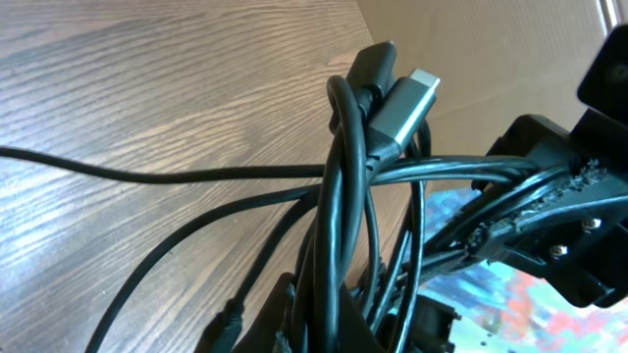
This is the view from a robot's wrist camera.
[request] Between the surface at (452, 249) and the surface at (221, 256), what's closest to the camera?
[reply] The surface at (452, 249)
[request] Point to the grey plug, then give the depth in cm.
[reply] (404, 102), 9.9 cm
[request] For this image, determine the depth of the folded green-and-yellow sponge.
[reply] Not visible
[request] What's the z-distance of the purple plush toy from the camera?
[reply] No purple plush toy in view
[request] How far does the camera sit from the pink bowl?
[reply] No pink bowl visible
